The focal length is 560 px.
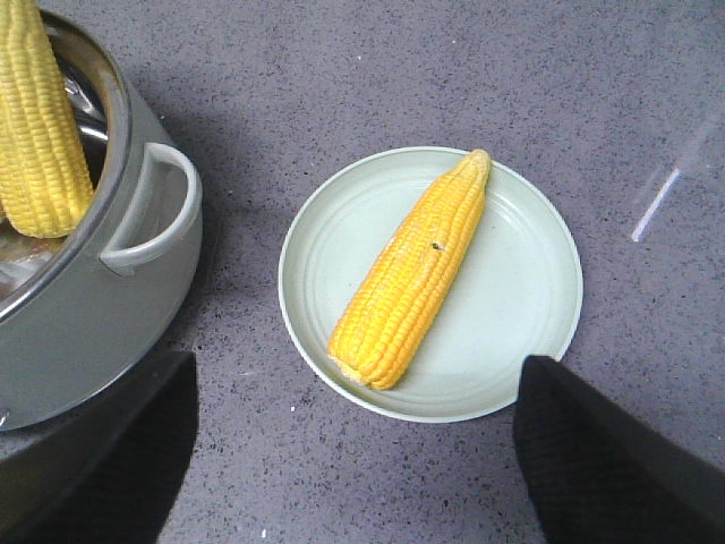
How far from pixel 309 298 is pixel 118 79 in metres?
0.171

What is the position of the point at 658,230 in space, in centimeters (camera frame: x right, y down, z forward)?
(20.8, -1.6, 40.0)

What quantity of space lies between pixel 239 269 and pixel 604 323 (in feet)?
0.822

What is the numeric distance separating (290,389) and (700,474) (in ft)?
1.008

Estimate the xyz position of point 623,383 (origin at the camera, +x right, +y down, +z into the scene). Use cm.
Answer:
(16.2, 8.0, 35.3)

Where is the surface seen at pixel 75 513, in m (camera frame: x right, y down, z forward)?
(-0.035, 0.032, 0.069)

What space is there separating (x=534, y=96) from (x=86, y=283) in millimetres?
358

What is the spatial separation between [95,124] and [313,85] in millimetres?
193

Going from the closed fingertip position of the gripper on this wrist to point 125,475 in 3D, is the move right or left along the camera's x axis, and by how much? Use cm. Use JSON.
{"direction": "left", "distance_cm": 3.5}

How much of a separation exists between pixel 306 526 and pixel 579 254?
25.0cm

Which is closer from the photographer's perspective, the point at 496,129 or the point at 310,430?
the point at 310,430

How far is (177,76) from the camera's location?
0.493 m

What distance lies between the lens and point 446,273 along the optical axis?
0.342m

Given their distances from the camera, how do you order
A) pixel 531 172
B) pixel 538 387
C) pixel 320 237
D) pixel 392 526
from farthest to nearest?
pixel 531 172 > pixel 320 237 > pixel 392 526 > pixel 538 387

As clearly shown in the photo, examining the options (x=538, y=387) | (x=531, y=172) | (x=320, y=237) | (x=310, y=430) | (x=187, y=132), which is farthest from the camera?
(x=187, y=132)

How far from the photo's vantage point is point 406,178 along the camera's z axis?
0.409 metres

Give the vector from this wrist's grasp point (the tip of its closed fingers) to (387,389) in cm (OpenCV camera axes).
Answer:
(1.6, 5.2, 22.3)

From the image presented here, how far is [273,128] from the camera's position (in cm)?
46.1

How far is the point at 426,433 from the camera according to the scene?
0.345 m

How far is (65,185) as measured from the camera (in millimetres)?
328

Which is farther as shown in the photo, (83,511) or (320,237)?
(320,237)

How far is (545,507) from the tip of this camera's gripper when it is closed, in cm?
4.1

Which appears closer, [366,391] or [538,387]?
[538,387]

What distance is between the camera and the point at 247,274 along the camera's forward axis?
40.2cm

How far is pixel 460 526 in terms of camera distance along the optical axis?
0.323 m

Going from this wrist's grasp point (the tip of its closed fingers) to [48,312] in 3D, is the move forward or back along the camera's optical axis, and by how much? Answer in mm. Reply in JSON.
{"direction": "forward", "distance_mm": 148}

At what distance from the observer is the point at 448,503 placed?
1.078ft
